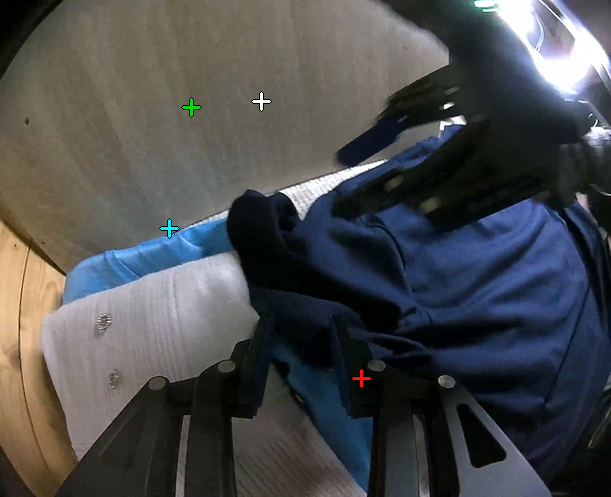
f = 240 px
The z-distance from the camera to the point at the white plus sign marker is 17.6 cm.
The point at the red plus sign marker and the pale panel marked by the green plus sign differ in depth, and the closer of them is the point at the red plus sign marker.
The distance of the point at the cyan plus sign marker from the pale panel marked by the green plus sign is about 13.3 cm.
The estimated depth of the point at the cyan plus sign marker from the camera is 22.8 cm.
